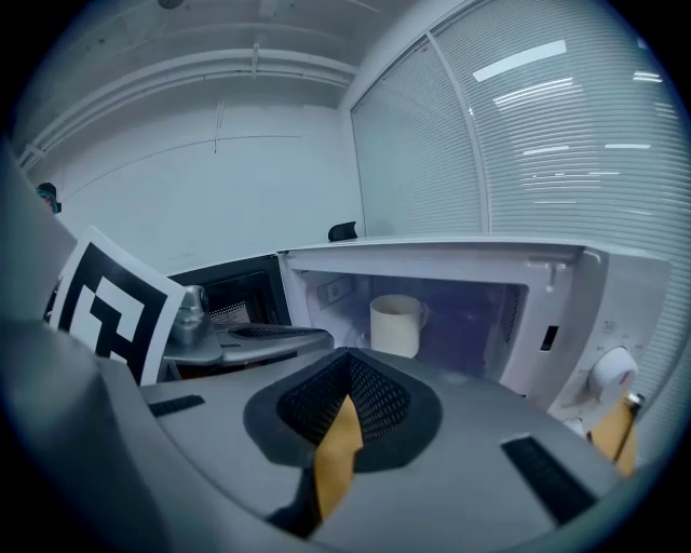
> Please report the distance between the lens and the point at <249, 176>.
52.6 in
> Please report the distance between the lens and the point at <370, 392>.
3.1 in
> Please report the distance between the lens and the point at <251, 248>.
57.1 in
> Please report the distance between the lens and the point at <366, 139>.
50.4 in
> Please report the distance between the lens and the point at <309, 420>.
2.7 in
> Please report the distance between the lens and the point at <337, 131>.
63.4 in
